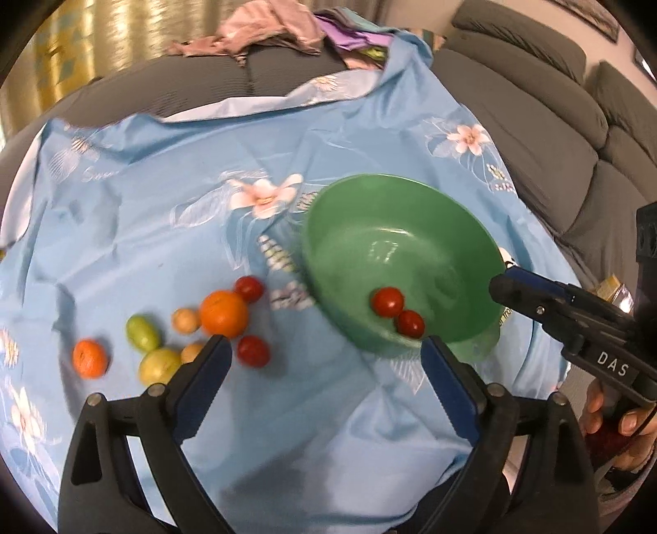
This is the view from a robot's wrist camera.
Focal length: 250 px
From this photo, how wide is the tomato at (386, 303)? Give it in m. 0.033 m
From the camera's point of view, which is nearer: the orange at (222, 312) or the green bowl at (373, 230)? the orange
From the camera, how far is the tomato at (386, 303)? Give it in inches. 9.2 in
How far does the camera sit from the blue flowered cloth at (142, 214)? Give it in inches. 10.7 in
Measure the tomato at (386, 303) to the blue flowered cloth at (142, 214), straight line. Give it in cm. 33.2 cm
